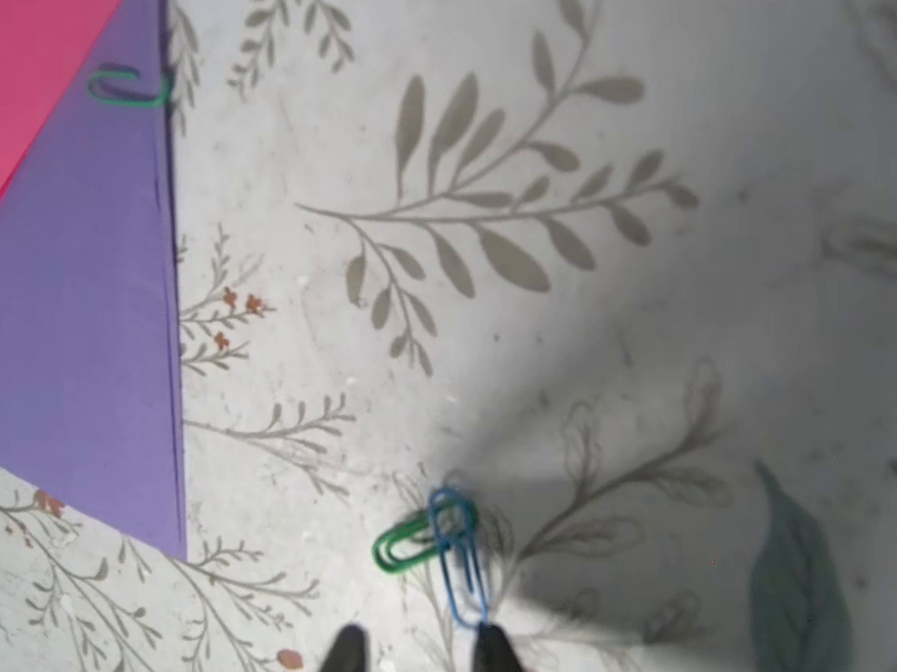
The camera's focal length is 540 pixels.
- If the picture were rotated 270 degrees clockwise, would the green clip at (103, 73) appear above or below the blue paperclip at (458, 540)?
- below
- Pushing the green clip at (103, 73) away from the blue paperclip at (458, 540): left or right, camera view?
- left
